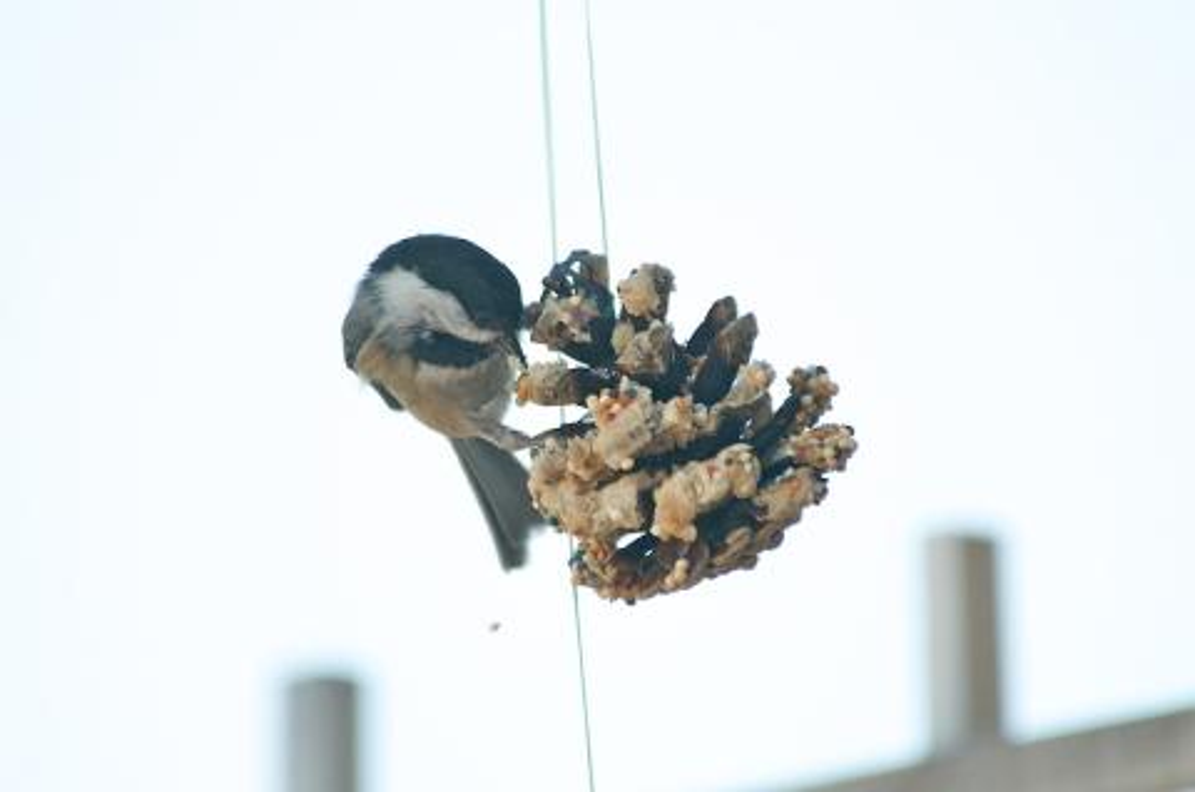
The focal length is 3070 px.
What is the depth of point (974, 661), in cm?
74.6
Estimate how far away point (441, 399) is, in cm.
91.2
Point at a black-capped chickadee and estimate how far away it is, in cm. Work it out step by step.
Position in the image: (449, 364)
Endpoints: (404, 240), (524, 559)
Size in pixels = √((524 - 404)² + (559 - 240)²) = 341 px
True size ≈ 10.0 cm
Distance from the camera = focal length · true size / size in pixels = 3070 · 10.0 / 341 = 90.0 cm
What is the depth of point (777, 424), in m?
0.66
